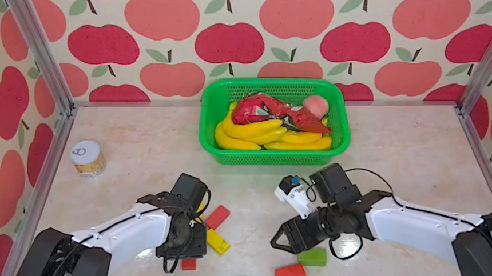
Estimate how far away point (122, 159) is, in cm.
111.3
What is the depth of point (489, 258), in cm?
48.6
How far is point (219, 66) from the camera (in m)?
1.174
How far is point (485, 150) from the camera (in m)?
1.189
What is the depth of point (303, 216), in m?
0.835
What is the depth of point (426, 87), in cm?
123.6
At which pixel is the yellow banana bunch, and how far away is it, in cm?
(274, 135), 104.9 cm
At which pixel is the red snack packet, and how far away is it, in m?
(251, 109), 1.104 m
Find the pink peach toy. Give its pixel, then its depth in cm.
(319, 105), 113.5 cm
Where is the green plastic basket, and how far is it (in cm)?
(217, 95), 115.3 cm
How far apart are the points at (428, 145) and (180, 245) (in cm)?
74.4
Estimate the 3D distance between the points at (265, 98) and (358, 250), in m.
0.479
